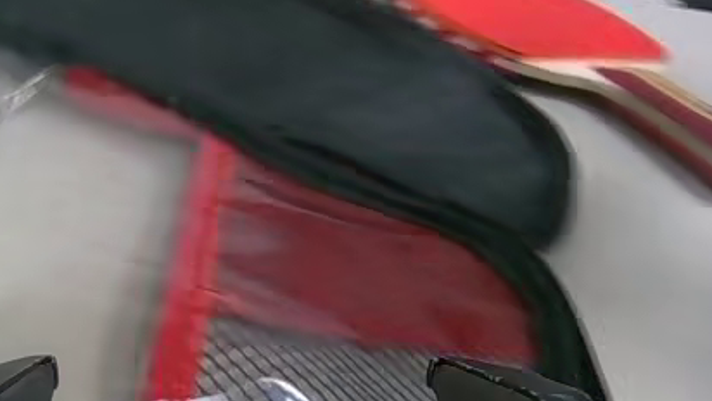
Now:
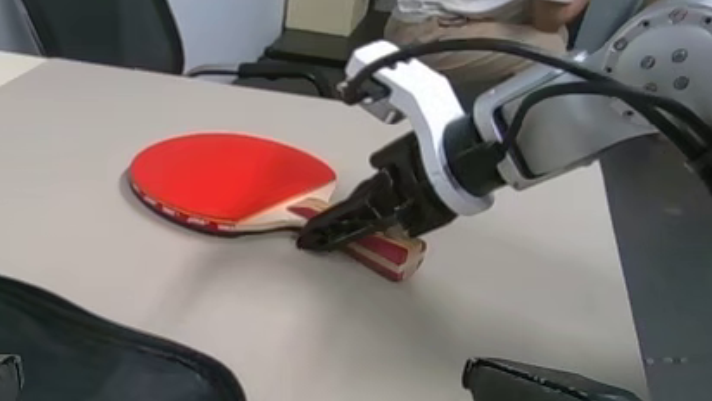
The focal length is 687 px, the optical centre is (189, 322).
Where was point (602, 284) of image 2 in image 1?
out of view
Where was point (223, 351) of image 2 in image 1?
hidden
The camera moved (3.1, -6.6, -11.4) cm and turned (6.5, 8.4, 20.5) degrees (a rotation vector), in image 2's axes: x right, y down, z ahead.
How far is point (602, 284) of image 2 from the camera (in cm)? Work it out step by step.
Match in image 1: out of view, so can't triangulate
Depth: about 46.1 cm
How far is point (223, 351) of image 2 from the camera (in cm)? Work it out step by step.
Match in image 1: hidden, so can't triangulate
Depth: about 40.6 cm
